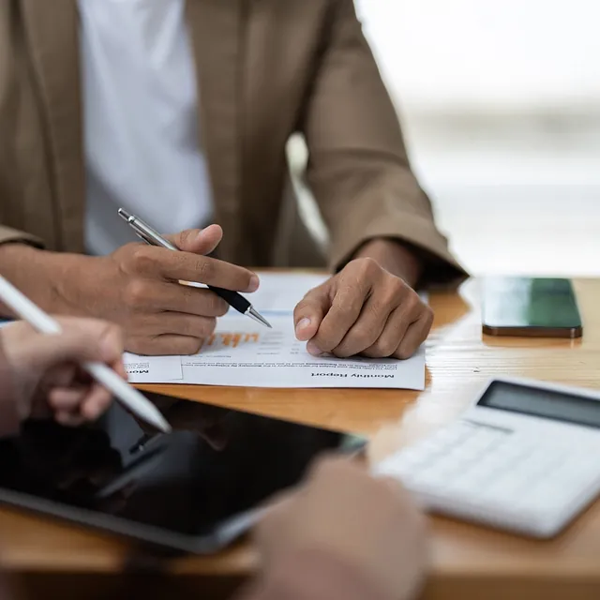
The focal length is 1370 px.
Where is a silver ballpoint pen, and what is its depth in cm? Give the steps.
Position in the image: (169, 246)
Edge pixels: (120, 210), (270, 326)
Size in the image = sqrt((270 - 120)^2 + (326 - 210)^2) = 190 px
True size: about 13.0 cm
Depth = focal length * true size / size in the image = 1370 * 13.0 / 190 = 93.7 cm
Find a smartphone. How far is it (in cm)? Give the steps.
Position in the image: (530, 307)
Edge pixels: (482, 301), (578, 313)
Size in the image = sqrt((578 - 482)^2 + (313 - 301)^2) = 97 px
True size: about 7.3 cm
Depth = focal length * true size / size in the image = 1370 * 7.3 / 97 = 103.1 cm
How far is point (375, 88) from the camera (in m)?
1.255
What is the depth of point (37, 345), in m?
0.727
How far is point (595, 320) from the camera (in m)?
1.023
